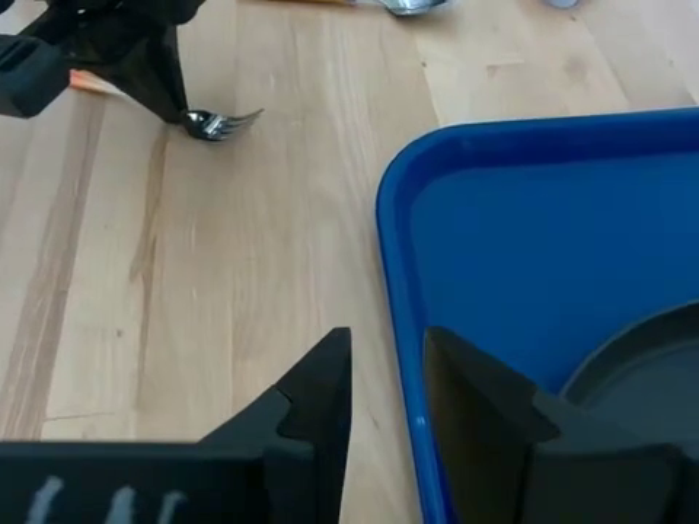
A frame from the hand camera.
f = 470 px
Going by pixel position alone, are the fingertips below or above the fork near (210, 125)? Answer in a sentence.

In the 2D image, the fingertips are below the fork near (210, 125).

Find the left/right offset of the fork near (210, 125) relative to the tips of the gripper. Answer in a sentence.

To line the gripper up with the fork near (210, 125), it needs to move 10 centimeters left.

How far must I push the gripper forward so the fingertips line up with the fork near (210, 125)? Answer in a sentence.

Along the tool axis, the fork near (210, 125) sits beyond the tool tip by 24 centimeters.

